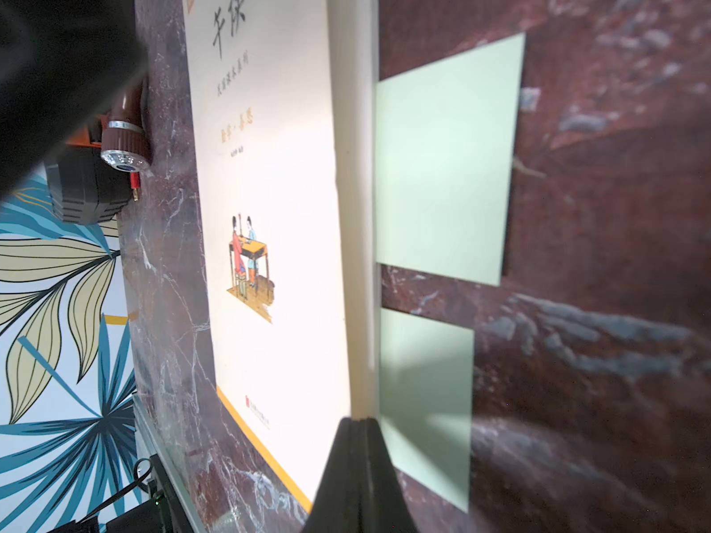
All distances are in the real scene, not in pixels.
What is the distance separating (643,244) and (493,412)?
0.049 metres

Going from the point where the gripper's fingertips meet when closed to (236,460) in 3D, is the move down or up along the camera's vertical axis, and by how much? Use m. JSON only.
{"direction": "down", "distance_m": 0.083}

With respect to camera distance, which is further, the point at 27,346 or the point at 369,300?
the point at 27,346

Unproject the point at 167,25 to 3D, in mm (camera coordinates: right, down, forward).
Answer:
(-145, -174, 229)

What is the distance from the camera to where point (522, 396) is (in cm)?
7.3

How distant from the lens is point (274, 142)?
12.4 centimetres

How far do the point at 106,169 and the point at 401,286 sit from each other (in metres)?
0.404

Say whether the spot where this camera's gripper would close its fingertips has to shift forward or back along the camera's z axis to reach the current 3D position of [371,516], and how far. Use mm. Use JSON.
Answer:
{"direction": "back", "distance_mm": 35}

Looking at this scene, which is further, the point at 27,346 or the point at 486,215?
the point at 27,346

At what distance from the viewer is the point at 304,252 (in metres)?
0.117

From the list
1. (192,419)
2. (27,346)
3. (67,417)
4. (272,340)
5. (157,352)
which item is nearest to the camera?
(272,340)

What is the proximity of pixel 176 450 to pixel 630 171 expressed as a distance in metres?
0.474

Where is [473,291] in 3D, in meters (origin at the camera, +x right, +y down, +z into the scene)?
(0.031, 0.006, 0.079)

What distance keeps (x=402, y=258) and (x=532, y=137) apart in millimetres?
44

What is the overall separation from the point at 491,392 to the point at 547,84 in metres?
0.068

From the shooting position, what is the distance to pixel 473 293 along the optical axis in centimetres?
7.9

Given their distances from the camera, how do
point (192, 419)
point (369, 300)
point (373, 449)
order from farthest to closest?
point (192, 419) > point (369, 300) > point (373, 449)

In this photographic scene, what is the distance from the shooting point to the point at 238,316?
179 millimetres

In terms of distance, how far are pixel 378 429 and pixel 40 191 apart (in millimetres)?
709

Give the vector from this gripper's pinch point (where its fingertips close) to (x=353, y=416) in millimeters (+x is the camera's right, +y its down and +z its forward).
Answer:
(-2, 3, 17)

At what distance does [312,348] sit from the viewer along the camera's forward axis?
123 mm

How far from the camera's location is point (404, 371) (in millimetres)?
98

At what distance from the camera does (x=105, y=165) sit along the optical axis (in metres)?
0.341

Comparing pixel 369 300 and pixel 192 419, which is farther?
pixel 192 419

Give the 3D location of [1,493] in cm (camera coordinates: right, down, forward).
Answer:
(-58.7, 35.1, 50.3)

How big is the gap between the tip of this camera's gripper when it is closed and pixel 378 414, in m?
0.015

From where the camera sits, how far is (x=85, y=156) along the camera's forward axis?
330mm
